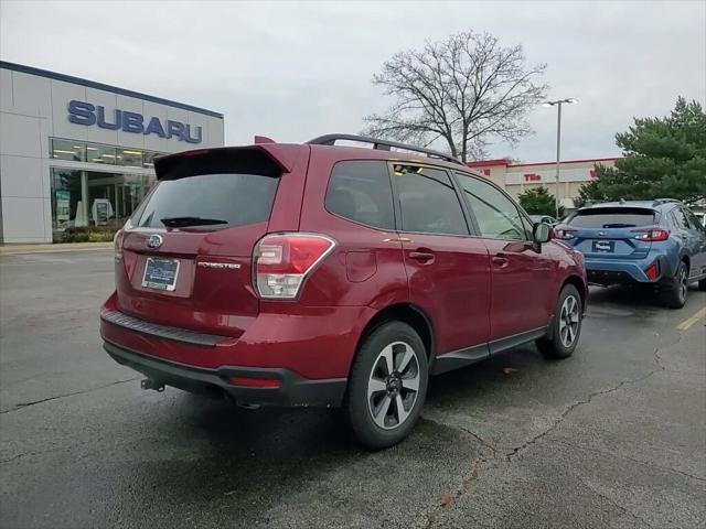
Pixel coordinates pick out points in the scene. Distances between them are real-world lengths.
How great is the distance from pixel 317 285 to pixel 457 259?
4.23 feet

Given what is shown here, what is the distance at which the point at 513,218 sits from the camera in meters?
4.88

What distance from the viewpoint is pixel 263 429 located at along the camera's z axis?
3672 mm

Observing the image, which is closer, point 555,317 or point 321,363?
point 321,363

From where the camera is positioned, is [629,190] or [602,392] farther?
[629,190]

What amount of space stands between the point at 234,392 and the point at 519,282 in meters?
2.65

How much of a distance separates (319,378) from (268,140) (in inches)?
57.1

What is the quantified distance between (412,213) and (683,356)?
394 centimetres

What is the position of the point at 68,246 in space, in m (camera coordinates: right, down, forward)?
(-11.44, -0.73, 22.39)

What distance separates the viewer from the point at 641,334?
268 inches

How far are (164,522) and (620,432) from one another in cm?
289

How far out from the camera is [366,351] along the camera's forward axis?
3.18 metres

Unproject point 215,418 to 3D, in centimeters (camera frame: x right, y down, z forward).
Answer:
(-95, 107, 387)

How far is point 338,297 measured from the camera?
9.77 ft

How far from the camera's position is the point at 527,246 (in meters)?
4.77

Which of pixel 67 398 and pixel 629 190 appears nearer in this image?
pixel 67 398

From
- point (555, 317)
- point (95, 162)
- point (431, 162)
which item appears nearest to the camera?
point (431, 162)

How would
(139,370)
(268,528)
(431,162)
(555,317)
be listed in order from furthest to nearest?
(555,317)
(431,162)
(139,370)
(268,528)

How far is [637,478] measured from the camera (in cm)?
308

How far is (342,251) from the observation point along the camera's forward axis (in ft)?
9.87

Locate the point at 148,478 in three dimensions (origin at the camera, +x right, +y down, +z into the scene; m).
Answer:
(-1.10, 1.15, 2.99)

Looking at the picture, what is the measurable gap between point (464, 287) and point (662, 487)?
163 centimetres

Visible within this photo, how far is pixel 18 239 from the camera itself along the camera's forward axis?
74.1 ft
